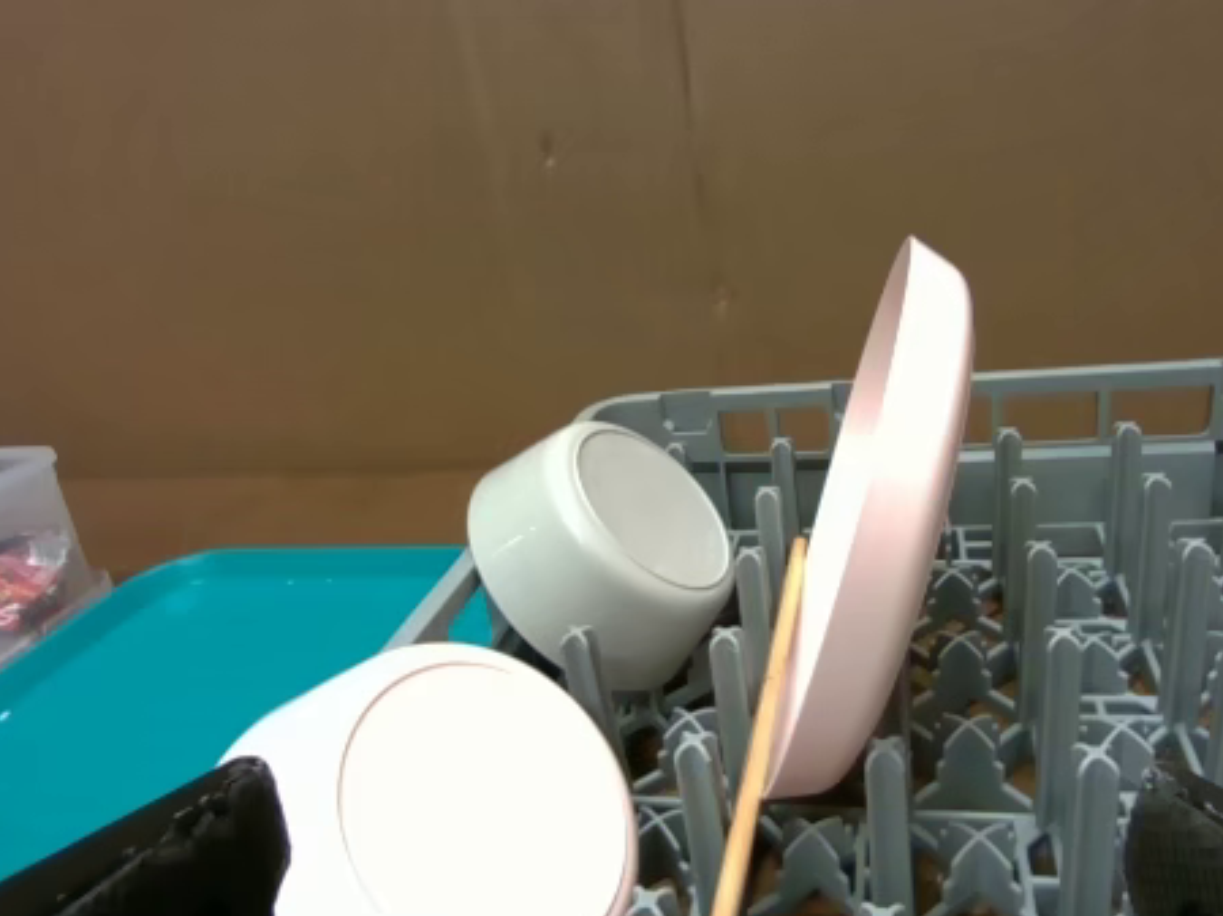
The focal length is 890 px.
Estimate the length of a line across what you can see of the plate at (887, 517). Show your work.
Actual span ≈ 14.8 cm
Edges: (800, 795), (951, 267)
Apparent span = √((951 − 800)² + (795 − 267)²) = 549 px
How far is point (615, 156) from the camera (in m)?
0.575
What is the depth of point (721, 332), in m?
0.611
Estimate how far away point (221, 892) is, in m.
0.084
